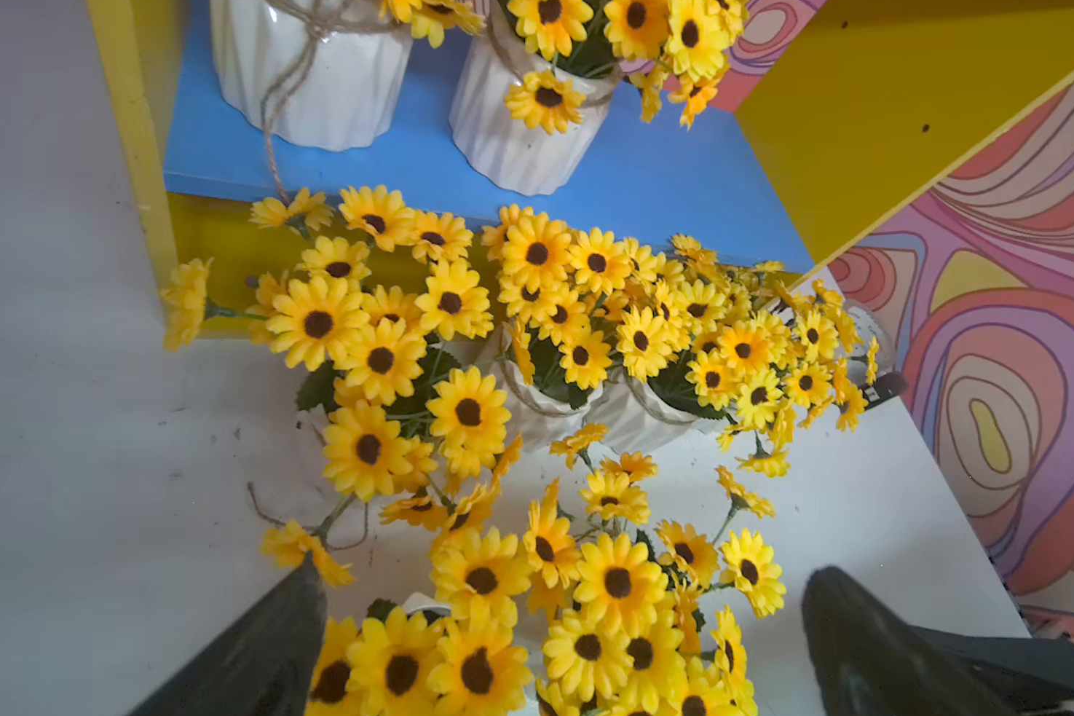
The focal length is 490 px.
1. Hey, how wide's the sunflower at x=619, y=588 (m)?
0.036 m
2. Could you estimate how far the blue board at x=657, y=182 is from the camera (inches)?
15.9 in
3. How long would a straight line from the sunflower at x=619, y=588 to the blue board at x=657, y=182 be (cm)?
29.6 cm
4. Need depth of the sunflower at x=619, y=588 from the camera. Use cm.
20.5 cm
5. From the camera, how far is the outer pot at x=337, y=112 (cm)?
24.5 cm
